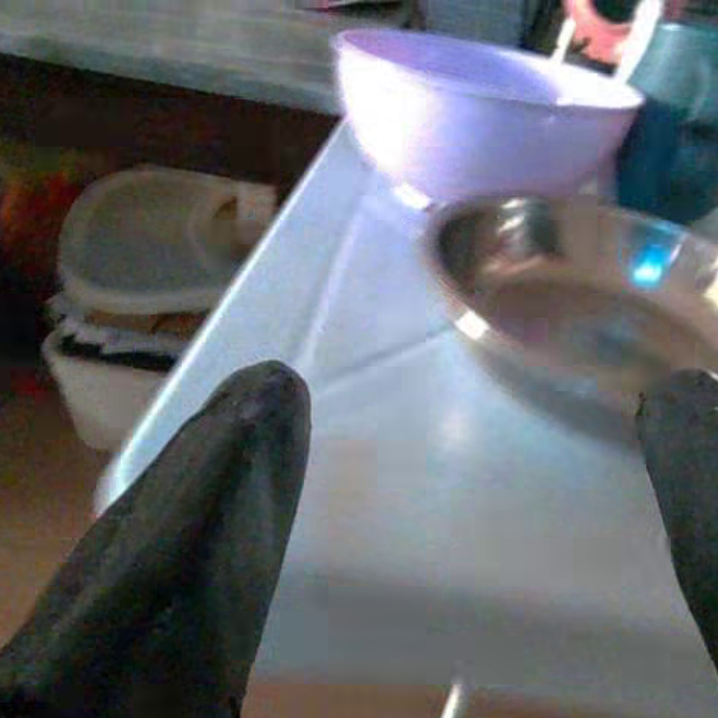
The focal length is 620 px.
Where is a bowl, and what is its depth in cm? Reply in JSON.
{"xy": [459, 118], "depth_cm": 25.9}
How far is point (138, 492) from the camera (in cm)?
6.5
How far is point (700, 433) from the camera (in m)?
0.081
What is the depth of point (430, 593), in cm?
14.2
